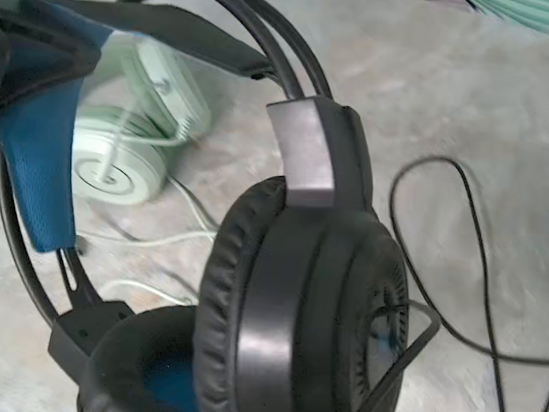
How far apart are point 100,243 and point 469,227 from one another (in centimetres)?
36.0

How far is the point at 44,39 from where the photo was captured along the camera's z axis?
224mm

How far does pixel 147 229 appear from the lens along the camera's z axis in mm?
511

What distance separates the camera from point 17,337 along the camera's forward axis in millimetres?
490

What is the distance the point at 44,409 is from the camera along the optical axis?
44.9 centimetres

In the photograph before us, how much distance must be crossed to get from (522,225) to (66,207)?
1.192ft

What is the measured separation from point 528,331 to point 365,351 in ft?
0.92

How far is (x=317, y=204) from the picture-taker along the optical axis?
6.78 inches

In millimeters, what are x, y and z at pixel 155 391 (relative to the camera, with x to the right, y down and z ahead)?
(-46, 71, 205)

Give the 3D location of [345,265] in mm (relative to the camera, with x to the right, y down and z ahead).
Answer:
(25, 19, 160)

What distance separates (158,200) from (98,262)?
81 millimetres

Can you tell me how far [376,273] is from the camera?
169 millimetres

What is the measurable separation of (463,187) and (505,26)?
0.20m

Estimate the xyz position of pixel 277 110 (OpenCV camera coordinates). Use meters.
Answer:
(0.002, -0.031, 0.175)

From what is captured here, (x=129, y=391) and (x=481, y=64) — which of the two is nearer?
(x=129, y=391)

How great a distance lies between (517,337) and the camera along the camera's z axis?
0.38 meters

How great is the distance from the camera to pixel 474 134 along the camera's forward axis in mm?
475

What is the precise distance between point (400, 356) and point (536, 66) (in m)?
0.42

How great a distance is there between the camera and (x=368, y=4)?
1.937ft
